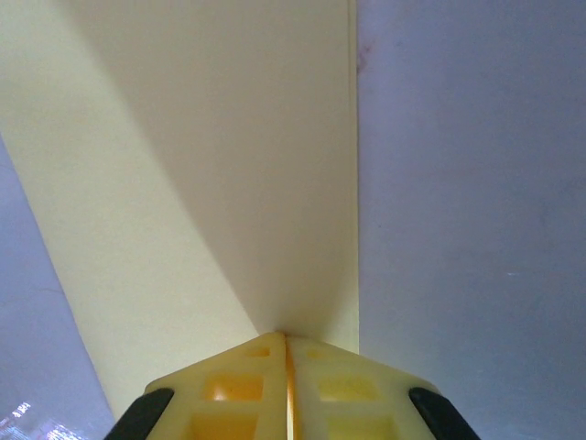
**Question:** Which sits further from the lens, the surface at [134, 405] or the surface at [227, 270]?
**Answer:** surface at [227, 270]

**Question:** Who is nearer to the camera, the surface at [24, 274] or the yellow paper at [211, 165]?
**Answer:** yellow paper at [211, 165]

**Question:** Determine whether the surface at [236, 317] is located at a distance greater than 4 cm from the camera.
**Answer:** Yes

